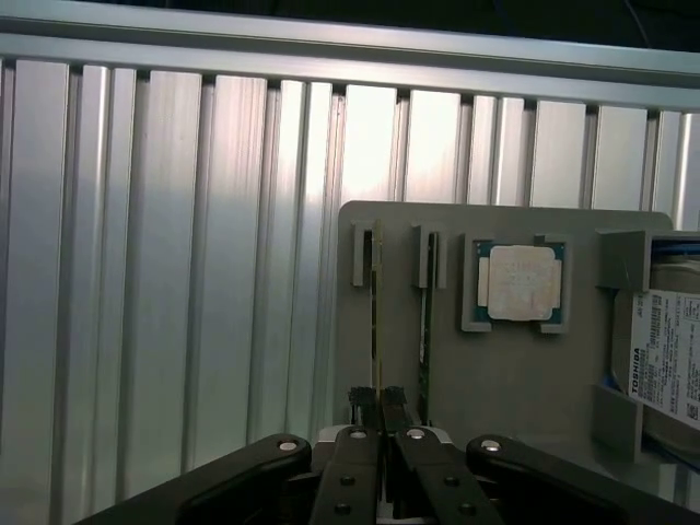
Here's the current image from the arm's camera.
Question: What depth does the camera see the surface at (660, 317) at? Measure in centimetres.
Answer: roughly 22.0 centimetres

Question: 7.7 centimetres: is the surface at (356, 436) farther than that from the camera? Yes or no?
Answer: yes

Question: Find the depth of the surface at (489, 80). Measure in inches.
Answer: roughly 10.5 inches

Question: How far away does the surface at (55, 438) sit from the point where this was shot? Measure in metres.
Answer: roughly 0.264 metres

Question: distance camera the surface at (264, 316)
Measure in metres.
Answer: roughly 0.265 metres

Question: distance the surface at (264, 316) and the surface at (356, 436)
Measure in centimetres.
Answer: roughly 16.5 centimetres

